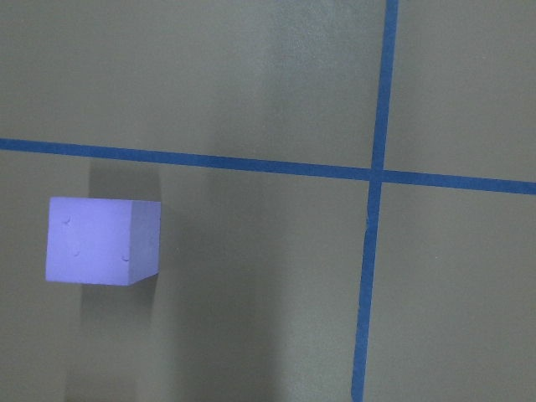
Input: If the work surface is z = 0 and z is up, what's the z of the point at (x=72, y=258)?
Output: 0.062 metres
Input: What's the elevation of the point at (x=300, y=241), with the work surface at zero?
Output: 0.000 metres
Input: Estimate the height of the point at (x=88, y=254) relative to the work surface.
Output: 0.063 metres
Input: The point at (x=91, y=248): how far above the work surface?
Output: 0.062 metres
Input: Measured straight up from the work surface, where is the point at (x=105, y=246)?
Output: 0.062 metres
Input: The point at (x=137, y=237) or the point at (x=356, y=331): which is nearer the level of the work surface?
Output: the point at (x=356, y=331)
